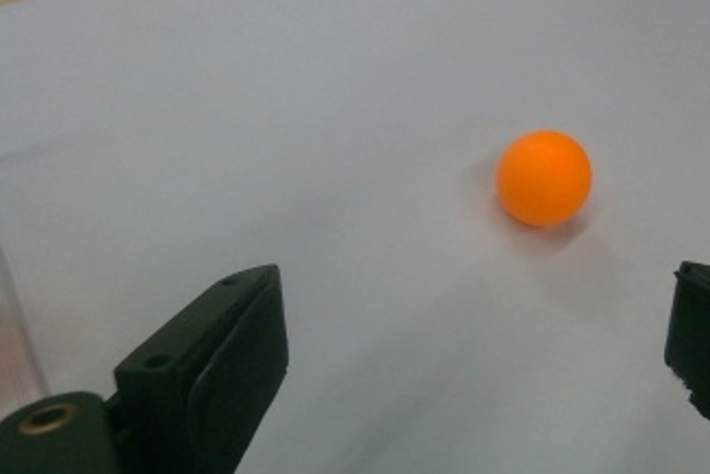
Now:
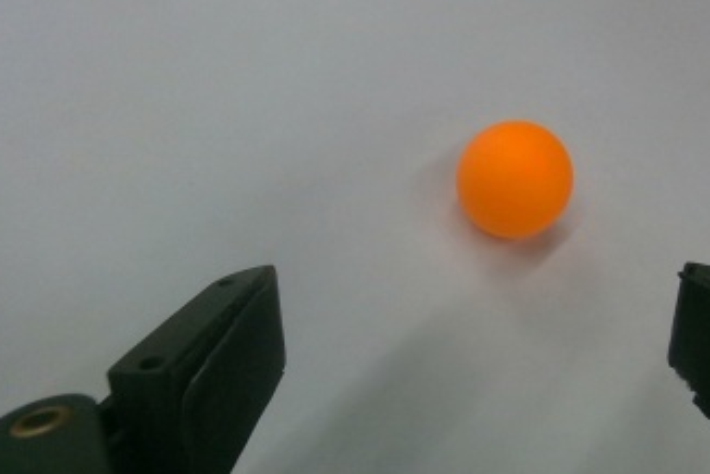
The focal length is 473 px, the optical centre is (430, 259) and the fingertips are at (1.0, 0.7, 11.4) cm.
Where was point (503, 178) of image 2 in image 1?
[536, 176]
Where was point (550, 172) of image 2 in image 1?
[573, 173]
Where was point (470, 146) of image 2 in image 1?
[508, 151]
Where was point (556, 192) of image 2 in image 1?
[579, 187]
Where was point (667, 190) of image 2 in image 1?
[673, 193]
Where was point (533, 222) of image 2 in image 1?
[558, 213]
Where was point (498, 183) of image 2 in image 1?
[532, 180]
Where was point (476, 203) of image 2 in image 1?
[513, 196]
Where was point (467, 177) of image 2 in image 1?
[505, 176]
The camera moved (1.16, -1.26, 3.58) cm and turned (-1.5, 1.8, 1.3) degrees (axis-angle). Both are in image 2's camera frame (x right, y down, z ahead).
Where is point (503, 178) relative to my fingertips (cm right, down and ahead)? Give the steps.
Same point in image 1: (536, 176)
Lens distortion: small
Without the rotation = (536, 176) rotated by (1.5, -1.8, -1.3) degrees = (519, 162)
Shift in x = 519 - 503 = 16 px
Pixels from centre = 519 - 430 = 89 px
Depth = (focal length * move right - pixels from centre * move ahead) / shift = (473 * 1.16 - 89 * 3.58) / 16 = (548.68 - 318.62) / 16 = 230.06 / 16 = 14.4 cm
Right of the camera = (x - centre x) * depth / focal length = (503 - 430) * 14.4 / 473 = 2.2 cm
Down from the camera = (y - centre y) * depth / focal length = (178 - 259) * 14.4 / 473 = -2.5 cm
Offset = (right, down, depth) - fingertips = (2.2, -2.5, 14.4) - (1.0, 0.7, 11.4) = (1.2, -3.2, 3.0) cm
Would the fingertips close on that exact spot? no
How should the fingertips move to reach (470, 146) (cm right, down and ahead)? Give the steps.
Same point in image 1: (508, 151)
Lens distortion: small
Without the rotation = (508, 151) rotated by (1.5, -1.8, -1.3) degrees = (491, 137)
Shift in x = 491 - 470 = 21 px
Pixels from centre = 491 - 430 = 61 px
Depth = (focal length * move right - pixels from centre * move ahead) / shift = (473 * 1.16 - 61 * 3.58) / 21 = (548.68 - 218.38) / 21 = 330.3 / 21 = 15.7 cm
Right of the camera = (x - centre x) * depth / focal length = (470 - 430) * 15.7 / 473 = 1.3 cm
Down from the camera = (y - centre y) * depth / focal length = (146 - 259) * 15.7 / 473 = -3.8 cm
Offset = (right, down, depth) - fingertips = (1.3, -3.8, 15.7) - (1.0, 0.7, 11.4) = (0.3, -4.5, 4.3) cm
Would the fingertips close on that exact spot? no
